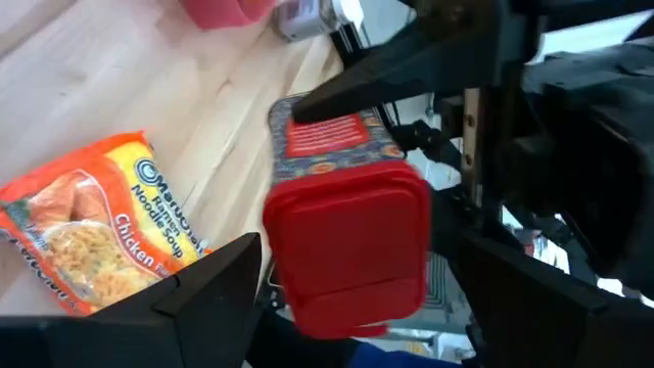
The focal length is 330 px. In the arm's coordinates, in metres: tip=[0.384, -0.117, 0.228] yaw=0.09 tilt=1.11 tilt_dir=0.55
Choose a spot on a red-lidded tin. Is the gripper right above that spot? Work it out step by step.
Red-lidded tin: at (345, 211)
Where the gripper would land: (360, 244)
Offset right in the image ≈ -0.016 m
Offset up in the image ≈ 0.011 m
Image right, in the arm's axes = (cos(yaw), sin(yaw)) = (cos(0.09), sin(0.09)) = (0.996, 0.090)
Image up, in the arm's axes = (-sin(yaw), cos(yaw)) = (-0.090, 0.996)
Move = offset right × image right + offset up × image up = -0.016 × (0.996, 0.090) + 0.011 × (-0.090, 0.996) = (-0.017, 0.010) m
New position = tip + move = (0.384, -0.117) + (-0.017, 0.010) = (0.367, -0.107) m
Distance to move = √((-0.017)² + 0.010²) = 0.01972 m
Lined up (within 0.02 m)? 0.01972 < 0.02, so yes
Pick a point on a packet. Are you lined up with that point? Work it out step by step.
Packet: at (94, 223)
Where the gripper would land: (360, 244)
Offset right in the image ≈ 0.018 m, after correcting for the viewing angle (in raw pixels, the point is left of the landing spot)
Offset up in the image ≈ 0.001 m
Image right, in the arm's axes = (cos(yaw), sin(yaw)) = (cos(0.09), sin(0.09)) = (0.996, 0.090)
Image up, in the arm's axes = (-sin(yaw), cos(yaw)) = (-0.090, 0.996)
Move = offset right × image right + offset up × image up = 0.018 × (0.996, 0.090) + 0.001 × (-0.090, 0.996) = (0.018, 0.003) m
New position = tip + move = (0.384, -0.117) + (0.018, 0.003) = (0.402, -0.114) m
Distance to move = √(0.018² + 0.003²) = 0.018 m
Lined up (within 0.02 m)? 0.018 < 0.02, so yes
